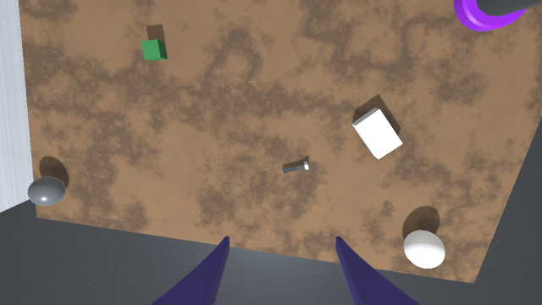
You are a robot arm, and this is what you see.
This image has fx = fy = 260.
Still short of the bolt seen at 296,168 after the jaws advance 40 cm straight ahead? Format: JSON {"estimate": false}
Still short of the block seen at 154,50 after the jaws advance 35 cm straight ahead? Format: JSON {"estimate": false}
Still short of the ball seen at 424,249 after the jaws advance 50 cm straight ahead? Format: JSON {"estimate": false}
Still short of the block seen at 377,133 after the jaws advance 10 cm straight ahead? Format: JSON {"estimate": true}
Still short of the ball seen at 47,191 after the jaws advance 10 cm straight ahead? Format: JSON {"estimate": true}
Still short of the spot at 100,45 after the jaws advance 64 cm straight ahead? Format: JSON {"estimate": false}
